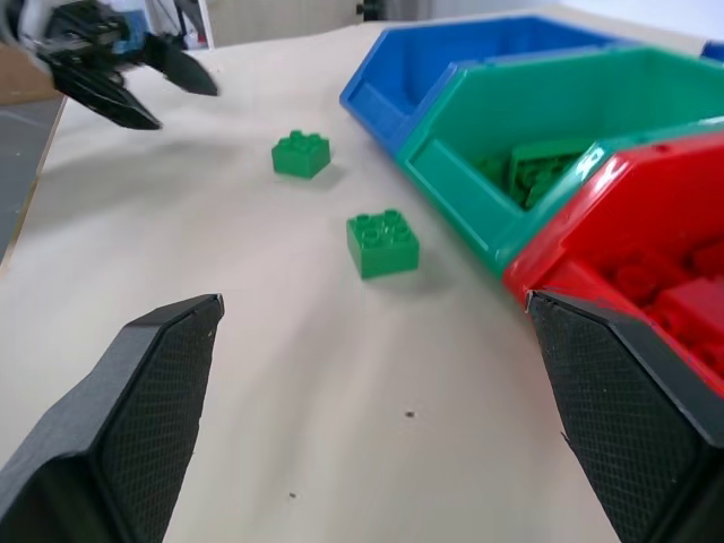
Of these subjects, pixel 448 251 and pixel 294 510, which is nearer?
pixel 294 510

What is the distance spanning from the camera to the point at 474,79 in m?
0.26

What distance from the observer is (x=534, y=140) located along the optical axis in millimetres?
299

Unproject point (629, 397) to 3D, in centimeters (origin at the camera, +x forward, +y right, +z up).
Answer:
(6.8, 4.2, -2.0)

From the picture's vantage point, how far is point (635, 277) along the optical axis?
186 mm

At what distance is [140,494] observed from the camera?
0.06m

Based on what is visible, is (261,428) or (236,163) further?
(236,163)

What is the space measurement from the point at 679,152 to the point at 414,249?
120mm

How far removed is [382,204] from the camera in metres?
0.30

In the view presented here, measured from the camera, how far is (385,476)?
160 millimetres

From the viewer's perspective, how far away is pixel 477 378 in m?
0.19

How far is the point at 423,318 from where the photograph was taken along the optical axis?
218 millimetres

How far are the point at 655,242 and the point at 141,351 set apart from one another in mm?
216

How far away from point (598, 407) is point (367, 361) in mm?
131

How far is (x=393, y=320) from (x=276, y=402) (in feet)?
0.22

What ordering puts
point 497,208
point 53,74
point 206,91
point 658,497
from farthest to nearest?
1. point 206,91
2. point 53,74
3. point 497,208
4. point 658,497

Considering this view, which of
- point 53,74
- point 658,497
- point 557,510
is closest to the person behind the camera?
point 658,497

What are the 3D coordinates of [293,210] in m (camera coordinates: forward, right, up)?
(0.298, -0.040, 0.039)

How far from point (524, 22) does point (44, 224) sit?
0.42 meters

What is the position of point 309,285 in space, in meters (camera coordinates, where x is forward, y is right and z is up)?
(0.240, -0.024, -0.009)

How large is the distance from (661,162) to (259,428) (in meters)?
0.19

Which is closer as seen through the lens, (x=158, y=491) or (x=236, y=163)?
(x=158, y=491)

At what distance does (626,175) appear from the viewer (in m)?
0.17
